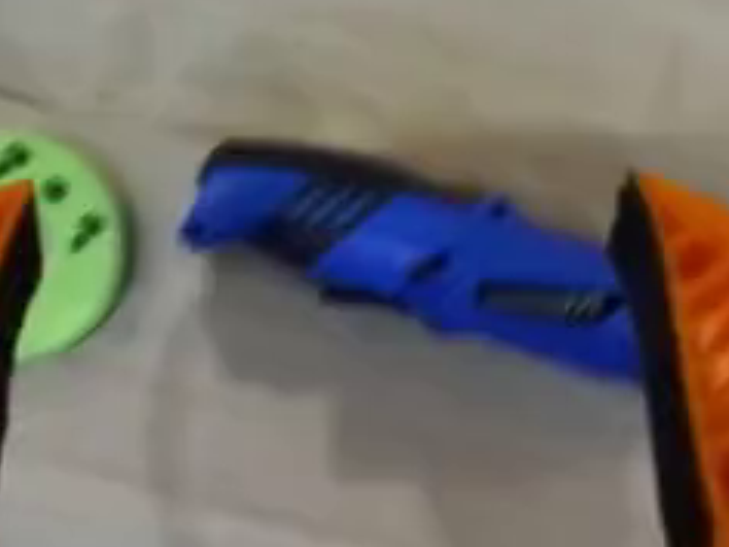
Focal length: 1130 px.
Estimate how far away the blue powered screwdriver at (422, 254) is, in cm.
40.0
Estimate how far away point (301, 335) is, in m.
0.434
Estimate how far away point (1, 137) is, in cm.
42.2
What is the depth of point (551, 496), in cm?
42.7
